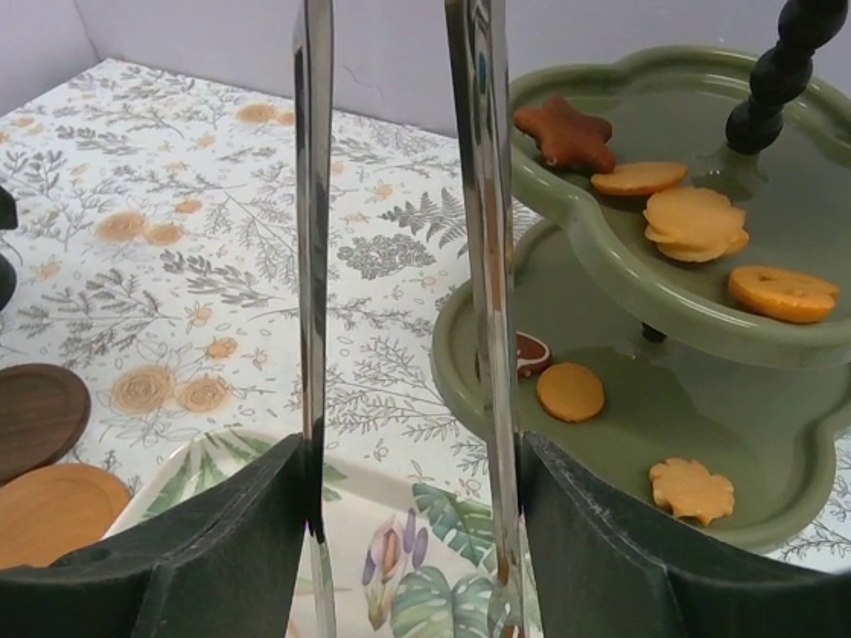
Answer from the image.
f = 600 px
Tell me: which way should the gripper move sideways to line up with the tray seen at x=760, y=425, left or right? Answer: Right
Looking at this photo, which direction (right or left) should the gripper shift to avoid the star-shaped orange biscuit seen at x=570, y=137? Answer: Left
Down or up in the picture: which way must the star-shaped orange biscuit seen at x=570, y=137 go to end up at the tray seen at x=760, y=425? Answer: Down
